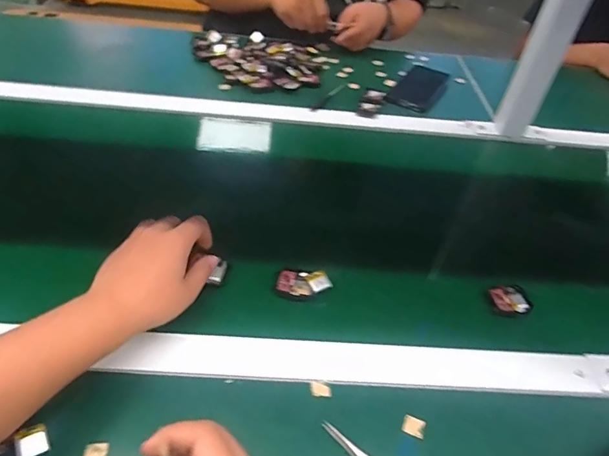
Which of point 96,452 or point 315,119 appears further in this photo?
point 315,119

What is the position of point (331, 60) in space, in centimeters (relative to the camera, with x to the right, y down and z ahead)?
(5.4, -33.5, 90.6)

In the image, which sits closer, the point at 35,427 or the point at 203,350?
the point at 35,427

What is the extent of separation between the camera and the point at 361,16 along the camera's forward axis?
3.018ft

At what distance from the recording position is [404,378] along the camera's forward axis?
41.8cm

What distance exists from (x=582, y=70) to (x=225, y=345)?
1.047 meters

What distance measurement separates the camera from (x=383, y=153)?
0.783 metres

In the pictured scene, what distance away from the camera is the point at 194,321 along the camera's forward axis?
1.769 ft

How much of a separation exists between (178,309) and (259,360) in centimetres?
8.8

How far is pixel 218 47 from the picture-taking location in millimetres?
863

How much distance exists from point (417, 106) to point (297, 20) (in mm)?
295

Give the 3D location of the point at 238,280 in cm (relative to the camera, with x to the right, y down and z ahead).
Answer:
(-8.1, 6.5, 56.2)

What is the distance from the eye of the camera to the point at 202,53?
2.809 ft

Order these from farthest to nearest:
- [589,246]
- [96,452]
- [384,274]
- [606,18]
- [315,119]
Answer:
[606,18] > [315,119] > [589,246] > [384,274] > [96,452]

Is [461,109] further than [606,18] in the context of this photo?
No

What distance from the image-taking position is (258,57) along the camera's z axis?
2.803 ft

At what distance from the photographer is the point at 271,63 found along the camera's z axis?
2.748ft

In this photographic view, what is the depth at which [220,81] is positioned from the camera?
0.797 m

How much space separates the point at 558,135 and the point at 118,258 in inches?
28.70

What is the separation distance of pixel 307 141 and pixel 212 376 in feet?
1.532

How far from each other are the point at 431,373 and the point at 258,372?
16.0 centimetres

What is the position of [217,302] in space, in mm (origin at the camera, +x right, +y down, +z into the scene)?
(-106, 91, 551)

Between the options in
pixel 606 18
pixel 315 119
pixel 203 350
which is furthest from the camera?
pixel 606 18
